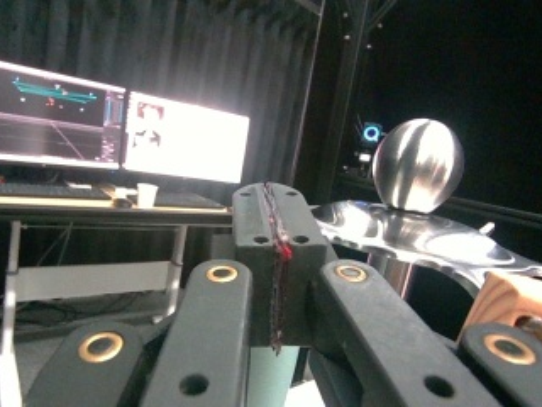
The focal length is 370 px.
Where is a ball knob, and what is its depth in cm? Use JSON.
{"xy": [419, 165], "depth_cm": 13.3}
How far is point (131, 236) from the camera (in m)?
2.047
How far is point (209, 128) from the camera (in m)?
1.767
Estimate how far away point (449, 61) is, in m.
1.228
